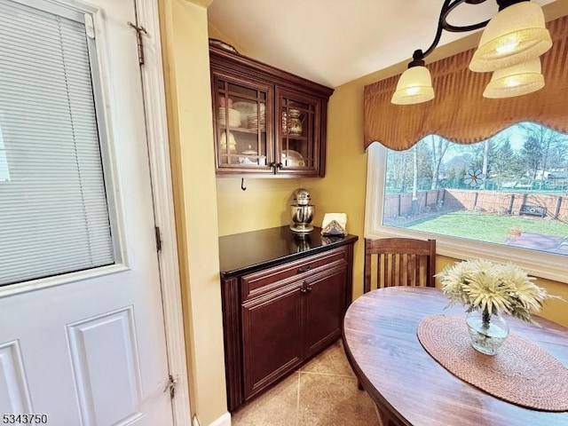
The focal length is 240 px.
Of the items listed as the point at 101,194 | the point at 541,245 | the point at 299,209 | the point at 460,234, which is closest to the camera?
the point at 101,194

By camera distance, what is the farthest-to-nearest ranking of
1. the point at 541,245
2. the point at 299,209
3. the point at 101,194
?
the point at 299,209
the point at 541,245
the point at 101,194

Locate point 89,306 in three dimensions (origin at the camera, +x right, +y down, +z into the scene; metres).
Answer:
(-0.79, 0.38, 0.96)

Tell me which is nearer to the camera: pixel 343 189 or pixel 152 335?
pixel 152 335

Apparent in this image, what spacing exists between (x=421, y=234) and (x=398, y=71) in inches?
46.6

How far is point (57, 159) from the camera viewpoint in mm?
879

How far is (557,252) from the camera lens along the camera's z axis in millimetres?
1253

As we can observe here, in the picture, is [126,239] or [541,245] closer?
[126,239]

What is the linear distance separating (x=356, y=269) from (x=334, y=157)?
1.00 m

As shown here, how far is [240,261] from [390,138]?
1.34 meters

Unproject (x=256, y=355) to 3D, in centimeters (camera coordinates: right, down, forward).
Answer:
(-17, 85, 142)

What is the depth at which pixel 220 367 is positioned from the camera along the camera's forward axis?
1.27 m

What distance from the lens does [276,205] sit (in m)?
2.21

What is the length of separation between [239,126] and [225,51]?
0.40 m

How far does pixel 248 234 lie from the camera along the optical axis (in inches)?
77.5

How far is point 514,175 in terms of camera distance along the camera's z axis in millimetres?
1364

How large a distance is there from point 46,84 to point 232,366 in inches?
59.7

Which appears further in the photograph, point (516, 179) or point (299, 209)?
point (299, 209)

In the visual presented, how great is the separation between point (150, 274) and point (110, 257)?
17cm

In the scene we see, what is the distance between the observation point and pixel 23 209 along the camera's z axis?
2.75 feet

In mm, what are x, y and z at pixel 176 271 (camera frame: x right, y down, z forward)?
(-518, 279, 1143)

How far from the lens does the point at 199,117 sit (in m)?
1.05

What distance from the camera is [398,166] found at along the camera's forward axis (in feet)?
6.07
